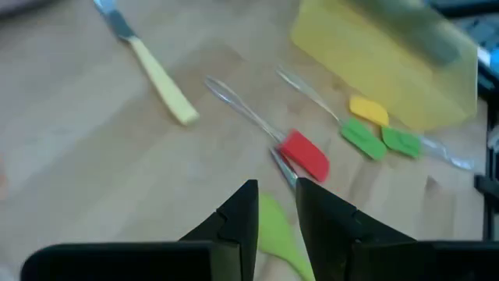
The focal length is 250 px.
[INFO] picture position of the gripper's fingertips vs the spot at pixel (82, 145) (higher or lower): lower
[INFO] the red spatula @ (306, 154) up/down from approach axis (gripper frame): down by 0.050 m
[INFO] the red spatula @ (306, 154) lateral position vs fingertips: right by 0.048 m
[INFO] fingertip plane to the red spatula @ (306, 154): 0.156 m
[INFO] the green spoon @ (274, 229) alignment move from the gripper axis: right by 0.011 m and down by 0.099 m
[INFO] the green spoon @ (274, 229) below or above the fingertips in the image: below
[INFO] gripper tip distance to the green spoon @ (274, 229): 0.139 m
